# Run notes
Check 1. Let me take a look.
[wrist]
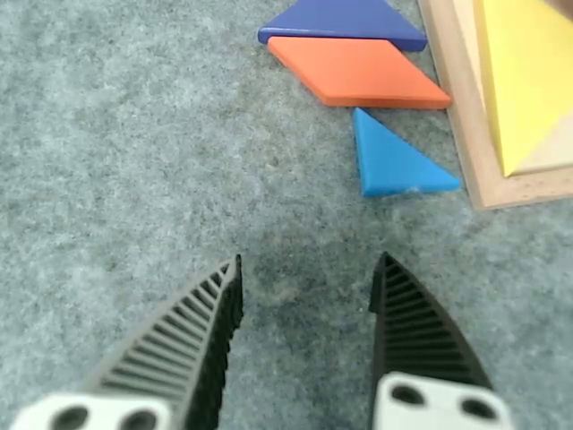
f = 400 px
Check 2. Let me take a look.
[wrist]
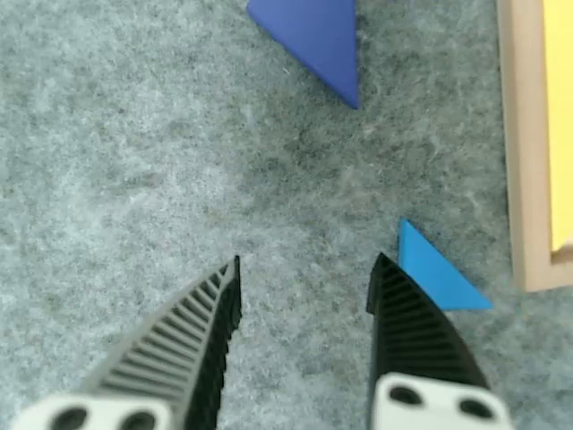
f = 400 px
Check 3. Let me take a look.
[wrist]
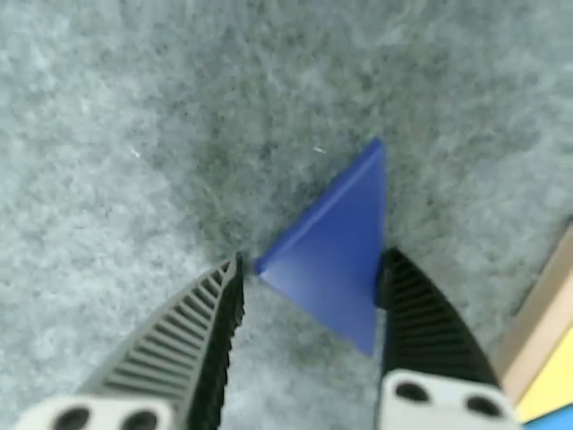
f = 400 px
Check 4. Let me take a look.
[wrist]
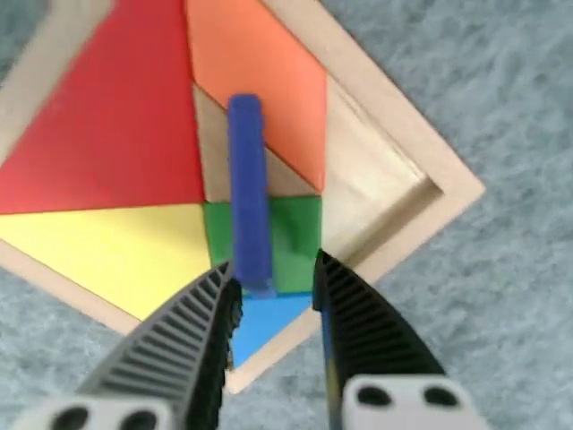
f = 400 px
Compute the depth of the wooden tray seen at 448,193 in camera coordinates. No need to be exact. About 13 cm from the camera.
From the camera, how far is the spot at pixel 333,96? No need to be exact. Approximately 12 cm.
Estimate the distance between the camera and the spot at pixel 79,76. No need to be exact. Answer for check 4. Approximately 11 cm.
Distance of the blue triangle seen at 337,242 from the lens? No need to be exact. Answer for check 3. Looks like 11 cm.
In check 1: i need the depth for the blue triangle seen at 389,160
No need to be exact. I'd estimate 15 cm.
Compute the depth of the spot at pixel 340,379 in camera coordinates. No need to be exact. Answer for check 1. About 14 cm.
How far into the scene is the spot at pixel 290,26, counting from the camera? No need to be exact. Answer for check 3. It's 9 cm away.
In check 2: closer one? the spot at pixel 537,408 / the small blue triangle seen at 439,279 The small blue triangle seen at 439,279 is closest.
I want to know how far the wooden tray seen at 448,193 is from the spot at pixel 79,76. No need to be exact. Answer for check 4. Around 11 cm.
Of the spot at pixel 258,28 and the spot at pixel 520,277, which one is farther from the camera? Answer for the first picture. The spot at pixel 258,28 lies farther out.
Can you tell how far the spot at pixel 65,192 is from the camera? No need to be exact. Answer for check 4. About 12 cm.
